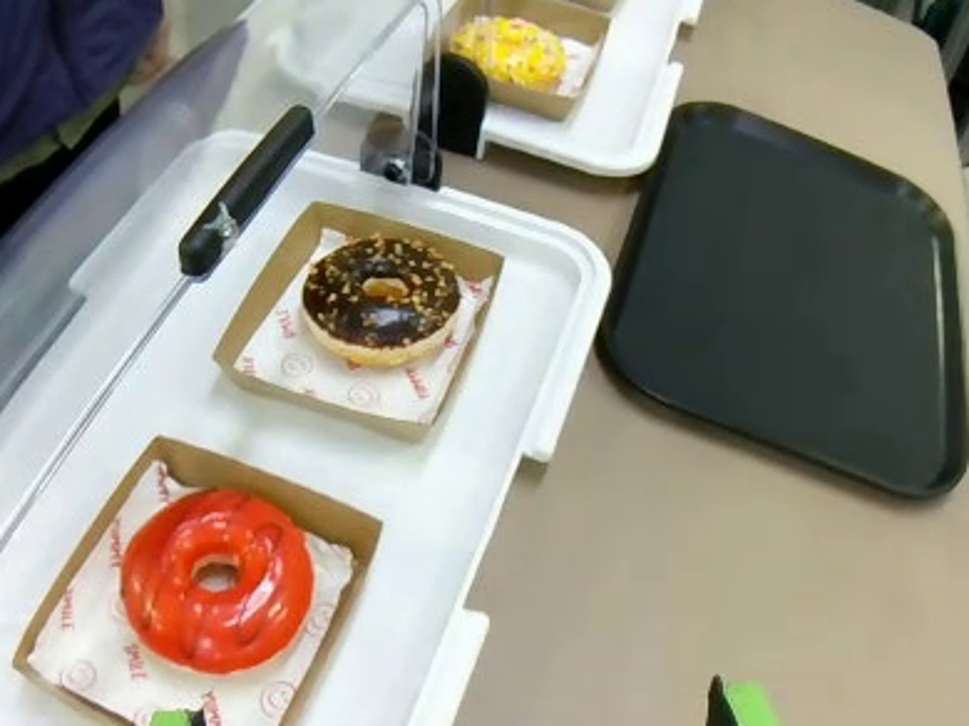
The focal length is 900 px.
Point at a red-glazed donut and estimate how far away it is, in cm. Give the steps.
Location: (204, 630)
Edge pixels: (122, 581), (311, 581)
Size in the image = 311 - 122 = 189 px
True size ≈ 8.9 cm
Depth = focal length * true size / size in the image = 900 * 8.9 / 189 = 42.4 cm
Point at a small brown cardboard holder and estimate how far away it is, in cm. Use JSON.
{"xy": [195, 468], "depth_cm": 45.5}
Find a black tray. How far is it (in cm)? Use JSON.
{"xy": [783, 294], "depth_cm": 59.1}
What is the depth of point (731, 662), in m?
0.441
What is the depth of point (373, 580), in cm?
45.0
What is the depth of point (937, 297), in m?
0.608
